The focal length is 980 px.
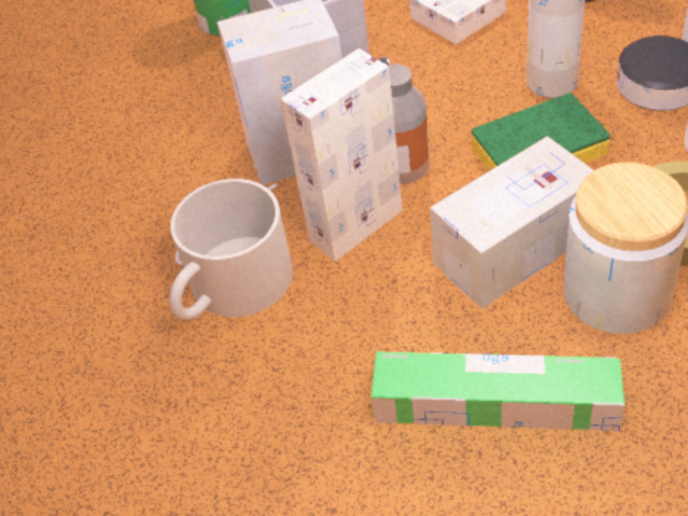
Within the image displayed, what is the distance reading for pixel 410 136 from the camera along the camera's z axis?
888mm

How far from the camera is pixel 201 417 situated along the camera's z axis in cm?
78.7

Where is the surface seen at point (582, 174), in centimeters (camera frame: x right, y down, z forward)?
(20.1, -7.0, 81.2)

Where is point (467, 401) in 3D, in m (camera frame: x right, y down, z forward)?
(0.092, 0.107, 0.728)

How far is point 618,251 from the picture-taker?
2.362ft

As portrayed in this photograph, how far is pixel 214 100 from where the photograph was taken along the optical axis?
1.044 m

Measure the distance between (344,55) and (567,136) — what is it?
0.879ft

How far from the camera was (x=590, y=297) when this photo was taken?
0.769 m

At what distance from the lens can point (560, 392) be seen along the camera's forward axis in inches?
28.35

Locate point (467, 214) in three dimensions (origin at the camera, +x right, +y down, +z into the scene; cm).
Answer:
(10.2, -3.6, 79.7)

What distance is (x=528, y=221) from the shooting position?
0.785m

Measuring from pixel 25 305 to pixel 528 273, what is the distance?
1.463 ft

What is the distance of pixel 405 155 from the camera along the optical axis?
2.965ft

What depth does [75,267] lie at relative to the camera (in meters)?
0.908
